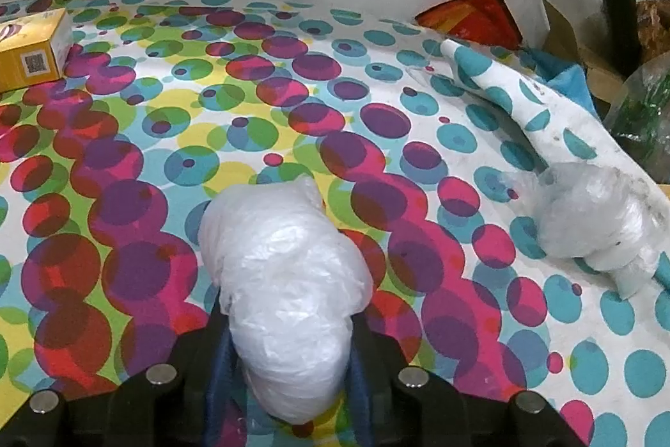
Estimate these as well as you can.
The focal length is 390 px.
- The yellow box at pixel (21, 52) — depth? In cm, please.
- 18.4 centimetres.
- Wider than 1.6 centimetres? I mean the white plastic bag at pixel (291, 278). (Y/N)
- Y.
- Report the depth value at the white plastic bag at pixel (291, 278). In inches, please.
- 3.7 inches.
